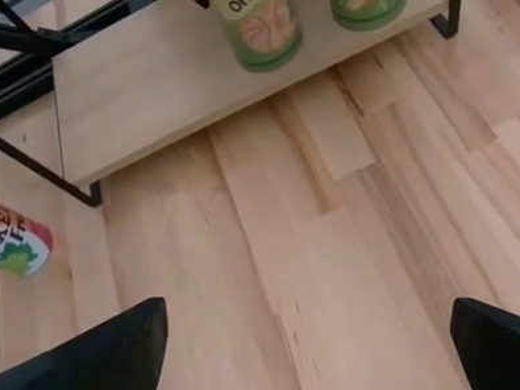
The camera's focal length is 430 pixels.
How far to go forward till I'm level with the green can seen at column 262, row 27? 12.6 inches
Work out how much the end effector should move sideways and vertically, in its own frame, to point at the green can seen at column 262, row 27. Left 0.9 inches / up 3.9 inches
